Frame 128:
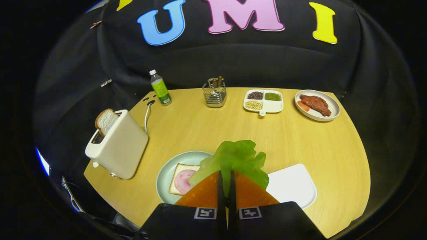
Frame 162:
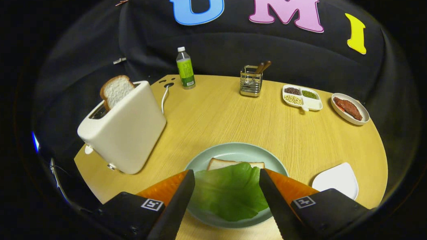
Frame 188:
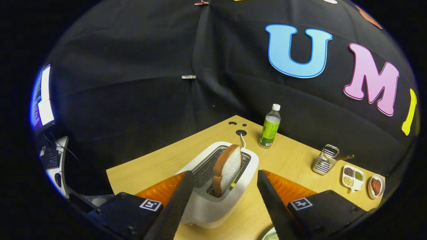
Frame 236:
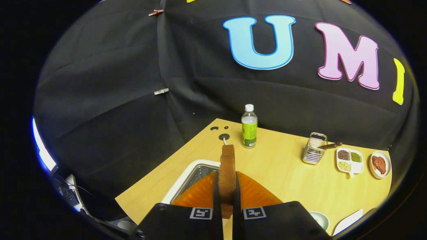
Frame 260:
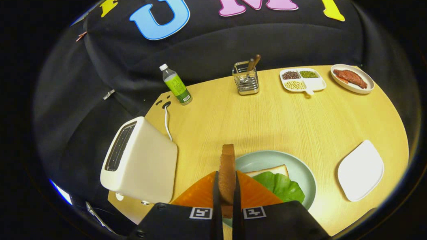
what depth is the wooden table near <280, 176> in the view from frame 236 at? Close to 39.1 cm.
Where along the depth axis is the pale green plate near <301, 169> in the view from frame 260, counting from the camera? Looks like 20.5 cm.
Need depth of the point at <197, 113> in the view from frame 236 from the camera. Around 90.5 cm.
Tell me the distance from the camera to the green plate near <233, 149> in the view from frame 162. 28.2 cm.
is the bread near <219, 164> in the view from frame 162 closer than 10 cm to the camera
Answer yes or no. No.
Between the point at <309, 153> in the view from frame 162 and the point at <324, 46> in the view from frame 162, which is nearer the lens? The point at <309, 153> in the view from frame 162, by the look of it.
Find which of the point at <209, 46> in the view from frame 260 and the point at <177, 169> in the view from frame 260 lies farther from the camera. The point at <209, 46> in the view from frame 260 sits farther back.
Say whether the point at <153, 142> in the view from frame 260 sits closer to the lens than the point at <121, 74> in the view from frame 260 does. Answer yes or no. Yes.
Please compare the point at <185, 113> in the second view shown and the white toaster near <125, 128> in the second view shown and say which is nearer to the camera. That's the white toaster near <125, 128> in the second view shown.
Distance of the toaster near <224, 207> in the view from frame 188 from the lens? The toaster near <224, 207> in the view from frame 188 sits about 15.4 cm away.
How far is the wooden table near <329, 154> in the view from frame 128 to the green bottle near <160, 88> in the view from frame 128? Looks like 75.1 cm.
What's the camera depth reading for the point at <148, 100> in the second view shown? Close to 30.2 cm.
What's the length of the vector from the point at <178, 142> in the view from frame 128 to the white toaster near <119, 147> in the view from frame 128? The distance is about 21.1 cm.
